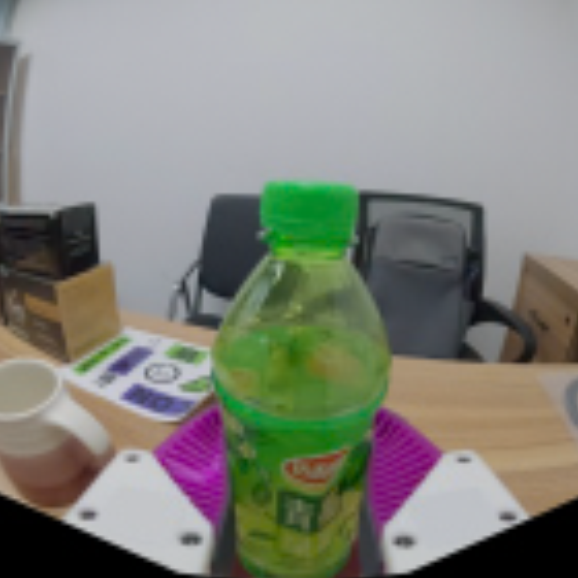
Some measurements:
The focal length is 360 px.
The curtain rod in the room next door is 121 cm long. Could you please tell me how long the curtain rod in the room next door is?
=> The curtain rod in the room next door is 121 cm long.
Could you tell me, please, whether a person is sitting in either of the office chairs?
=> No, nobody is.
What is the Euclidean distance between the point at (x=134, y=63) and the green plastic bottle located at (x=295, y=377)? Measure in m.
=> 1.95 metres.
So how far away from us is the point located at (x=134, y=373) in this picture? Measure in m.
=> 0.35 metres.
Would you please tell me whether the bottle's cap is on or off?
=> The cap is on the bottle.
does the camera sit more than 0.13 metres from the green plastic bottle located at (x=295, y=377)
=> Nope.
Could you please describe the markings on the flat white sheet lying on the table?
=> It has green and purple blocks printed on it, along with a black circular design.
